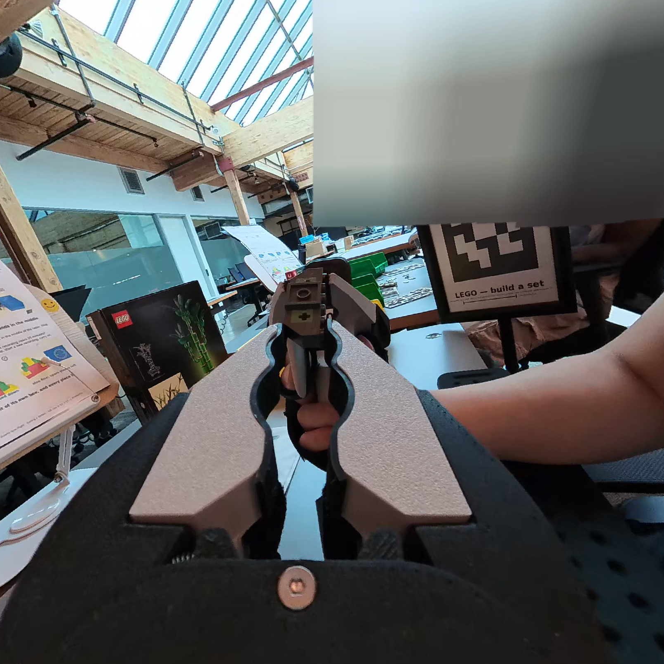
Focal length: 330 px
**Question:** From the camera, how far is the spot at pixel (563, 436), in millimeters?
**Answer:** 286

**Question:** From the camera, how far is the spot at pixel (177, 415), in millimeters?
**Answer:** 83

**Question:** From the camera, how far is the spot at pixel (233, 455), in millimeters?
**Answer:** 72

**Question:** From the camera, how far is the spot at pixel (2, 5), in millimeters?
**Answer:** 2068

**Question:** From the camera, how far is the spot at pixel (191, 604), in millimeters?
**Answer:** 44

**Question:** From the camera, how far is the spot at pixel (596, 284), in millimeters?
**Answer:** 1132

